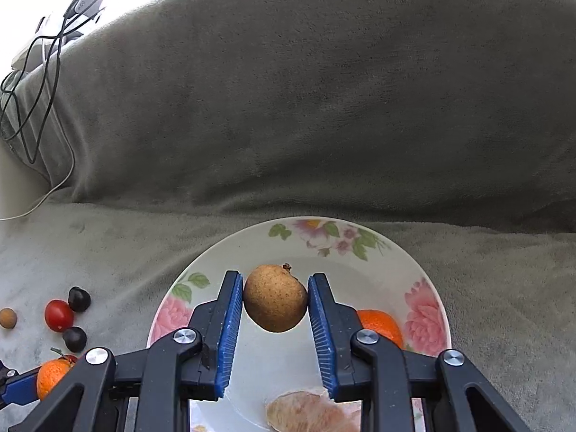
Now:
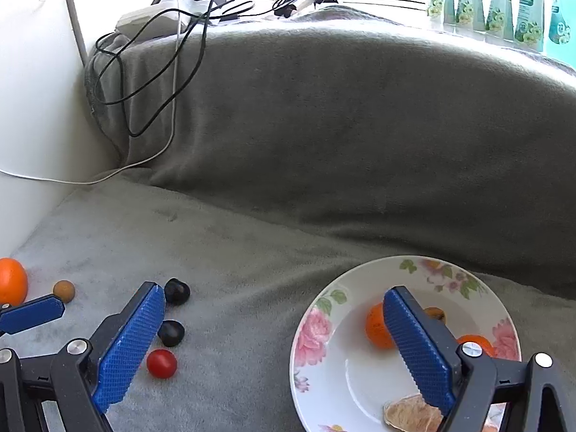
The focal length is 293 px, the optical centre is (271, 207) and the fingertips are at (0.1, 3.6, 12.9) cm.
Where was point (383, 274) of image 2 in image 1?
[251, 246]
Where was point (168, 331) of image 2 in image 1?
[71, 337]
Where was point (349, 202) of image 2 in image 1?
[224, 172]
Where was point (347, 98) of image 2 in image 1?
[170, 66]
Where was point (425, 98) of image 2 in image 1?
[241, 33]
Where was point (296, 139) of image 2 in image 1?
[150, 124]
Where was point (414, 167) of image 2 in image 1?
[266, 115]
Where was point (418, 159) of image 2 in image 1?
[265, 104]
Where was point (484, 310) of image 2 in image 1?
[391, 272]
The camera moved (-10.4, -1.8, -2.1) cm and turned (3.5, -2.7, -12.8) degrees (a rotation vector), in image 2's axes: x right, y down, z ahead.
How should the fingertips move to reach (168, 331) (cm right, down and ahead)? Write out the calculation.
In image 1: (71, 337)
Lens distortion: too large to triangulate
Depth ≈ 21.5 cm
Right of the camera ≈ -8.6 cm
Down from the camera ≈ 10.3 cm
From the fingertips = (right, down, depth) - fingertips = (-8.6, 10.3, 21.5) - (0.1, 3.6, 12.9) = (-8.7, 6.7, 8.6) cm
Between the fingers? no
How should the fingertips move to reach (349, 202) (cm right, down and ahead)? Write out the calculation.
In image 1: (224, 172)
Lens distortion: small
Without the rotation = (224, 172) rotated by (-3.5, 2.7, 12.8) degrees = (245, 182)
Disparity in x = 245 - 349 = -104 px
Pixels from centre = 245 - 271 = -26 px
Depth = (focal length * move right - pixels from centre * move ahead) / disparity = (293 * (-10.4) - (-26) * (-2.1)) / (-104) = (-3047.2 - 54.6) / (-104) = -3101.8 / (-104) = 29.8 cm
Right of the camera ≈ 8.1 cm
Down from the camera ≈ -0.6 cm
From the fingertips = (right, down, depth) - fingertips = (8.1, -0.6, 29.8) - (0.1, 3.6, 12.9) = (8.0, -4.2, 16.9) cm
Between the fingers? no
